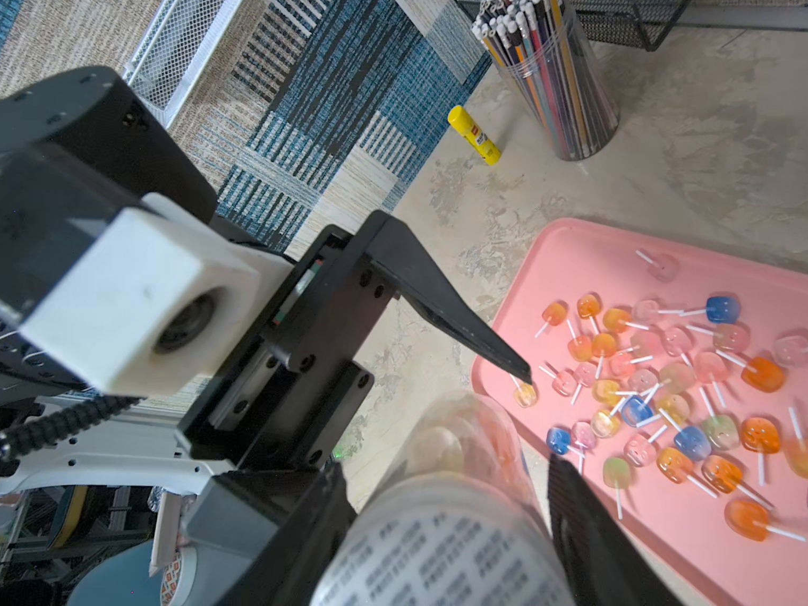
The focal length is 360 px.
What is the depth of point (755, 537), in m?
0.239
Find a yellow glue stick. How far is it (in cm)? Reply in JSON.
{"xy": [459, 118], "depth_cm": 48.0}
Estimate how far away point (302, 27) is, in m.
0.543
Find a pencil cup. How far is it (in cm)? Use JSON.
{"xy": [547, 69], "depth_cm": 34.8}
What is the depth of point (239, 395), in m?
0.133
